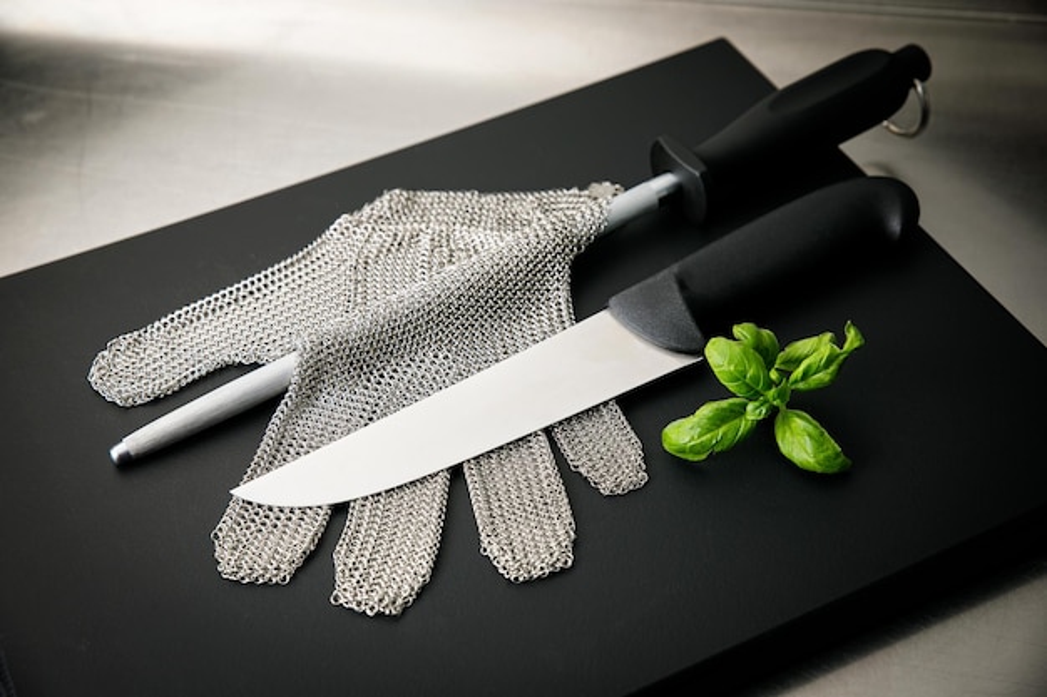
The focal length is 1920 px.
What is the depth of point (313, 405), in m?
0.764
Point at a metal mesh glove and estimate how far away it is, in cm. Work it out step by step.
Position in the image: (397, 380)
Endpoints: (106, 395), (567, 320)
Size in pixels = sqrt((567 - 106)**2 + (395 - 320)**2) = 467 px
Physical size ~ 18.9 cm
Depth = focal length * physical size / size in pixels = 1920 * 18.9 / 467 = 77.7 cm
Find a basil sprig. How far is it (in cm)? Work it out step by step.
Position in the image: (766, 396)
Endpoints: (663, 442), (863, 343)
Size in pixels = sqrt((863 - 663)**2 + (442 - 343)**2) = 223 px
Physical size ~ 8.6 cm
Depth = focal length * physical size / size in pixels = 1920 * 8.6 / 223 = 74.0 cm
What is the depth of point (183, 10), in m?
1.042
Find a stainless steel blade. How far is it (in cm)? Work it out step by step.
Position in the image: (474, 415)
Endpoints: (236, 495), (698, 358)
Size in pixels = sqrt((698 - 236)**2 + (495 - 358)**2) = 482 px
Physical size ~ 18.9 cm
Depth = focal length * physical size / size in pixels = 1920 * 18.9 / 482 = 75.3 cm
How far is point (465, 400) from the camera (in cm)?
75.5
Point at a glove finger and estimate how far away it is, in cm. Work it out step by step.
Position in the image: (231, 326)
Endpoints: (97, 390), (348, 256)
Size in pixels = sqrt((348 - 97)**2 + (390 - 256)**2) = 285 px
Physical size ~ 11.7 cm
Depth = focal length * physical size / size in pixels = 1920 * 11.7 / 285 = 78.8 cm
